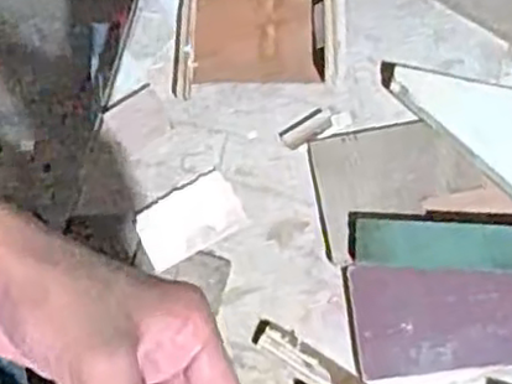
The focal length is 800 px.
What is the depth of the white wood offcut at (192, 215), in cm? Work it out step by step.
Edge pixels: (140, 247), (236, 194)
True size ~ 9.5 cm
Size in the image = sqrt((236 - 140)**2 + (247 - 194)**2) = 110 px
Distance = focal length * true size / size in the image = 800 * 9.5 / 110 = 69.1 cm
